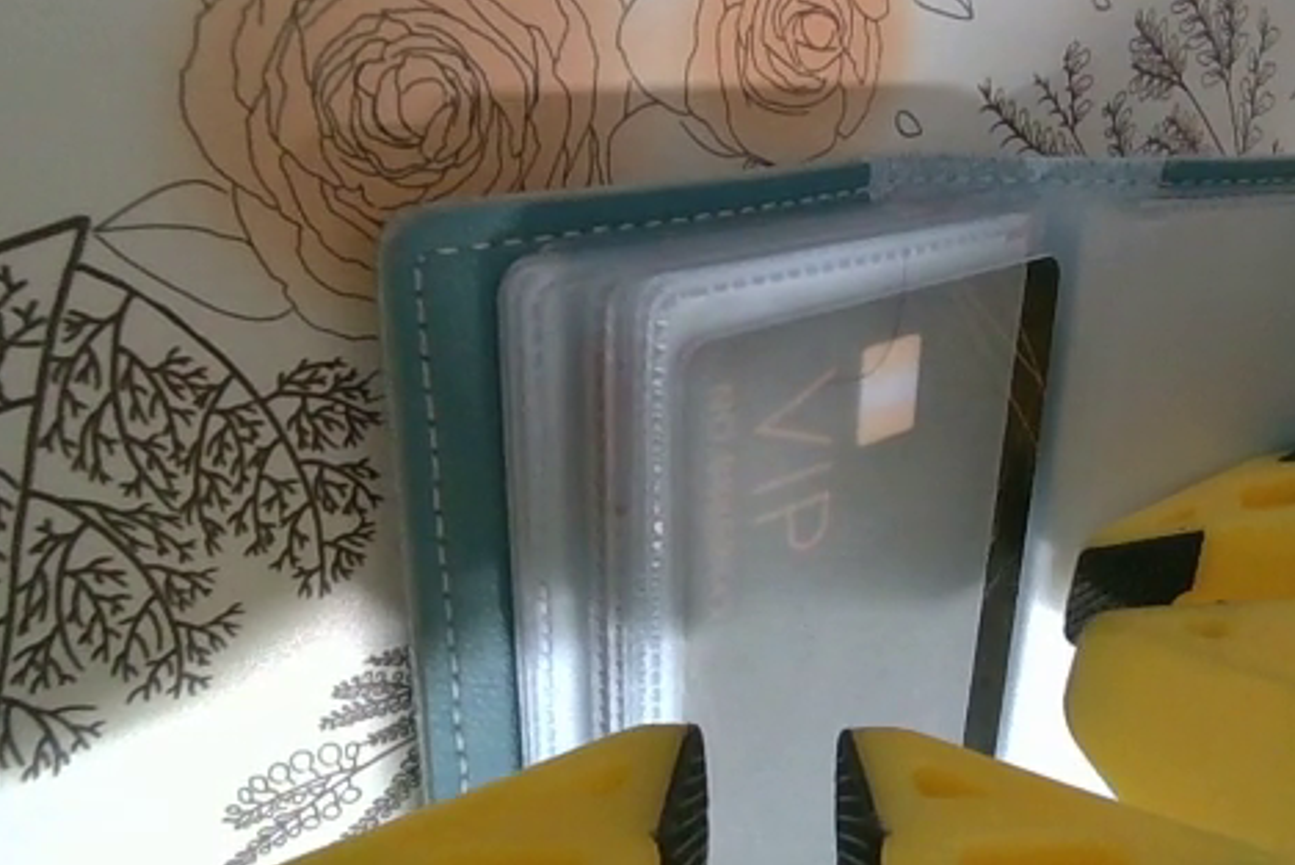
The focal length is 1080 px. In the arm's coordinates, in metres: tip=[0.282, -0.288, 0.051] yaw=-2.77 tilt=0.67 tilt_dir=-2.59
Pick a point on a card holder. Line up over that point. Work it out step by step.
Card holder: pixel (443, 545)
Spot straight below the gripper: (669, 687)
Offset right in the picture ~ -0.016 m
Offset up in the picture ~ 0.016 m
Picture right, in the arm's axes = (cos(yaw), sin(yaw)) = (cos(-2.77), sin(-2.77)) = (-0.932, -0.363)
Picture up, in the arm's axes = (-sin(yaw), cos(yaw)) = (0.363, -0.932)
Move = offset right * picture right + offset up * picture up = -0.016 * (-0.932, -0.363) + 0.016 * (0.363, -0.932) = (0.021, -0.009) m
Target = tip + move = (0.282, -0.288) + (0.021, -0.009) = (0.303, -0.297) m
Distance to move = sqrt(0.021**2 + (-0.009)**2) = 0.023 m
Lined up before moving (within 0.02 m)? 0.023 >= 0.02, so no
